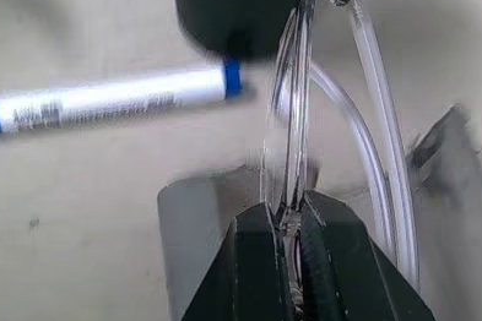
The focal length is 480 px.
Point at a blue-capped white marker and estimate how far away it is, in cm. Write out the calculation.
Pixel: (156, 92)
Opposite edges: (74, 85), (80, 123)
Size in the image = √((80 - 74)² + (123 - 85)²) = 38 px
Real size ≈ 1.5 cm
Depth = focal length × real size / size in the image = 480 × 1.5 / 38 = 18.9 cm
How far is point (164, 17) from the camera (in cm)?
22.6
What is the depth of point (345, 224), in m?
0.078
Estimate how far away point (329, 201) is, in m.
0.089
